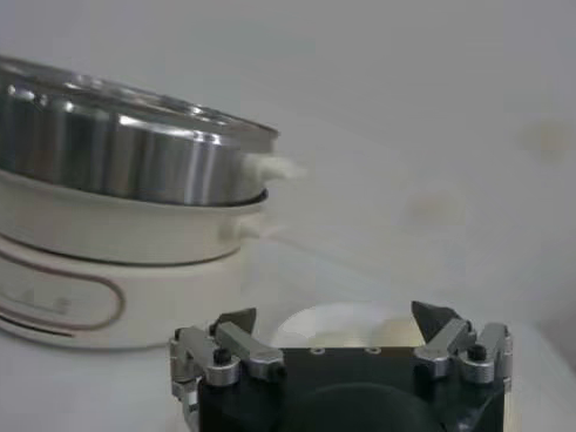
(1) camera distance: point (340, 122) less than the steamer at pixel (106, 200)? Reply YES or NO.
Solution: NO.
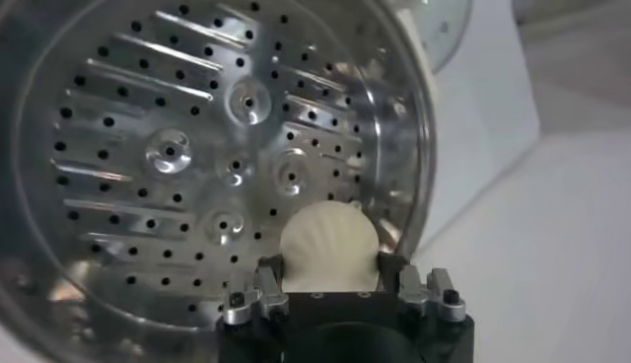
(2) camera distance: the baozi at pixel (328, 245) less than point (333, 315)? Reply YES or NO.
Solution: NO.
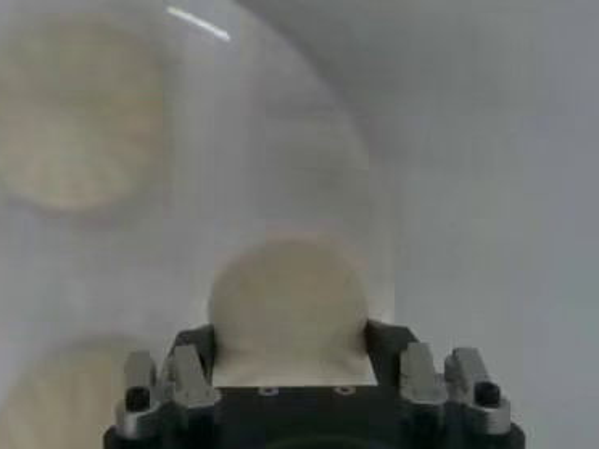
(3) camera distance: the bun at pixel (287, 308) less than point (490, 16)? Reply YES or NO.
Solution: YES.
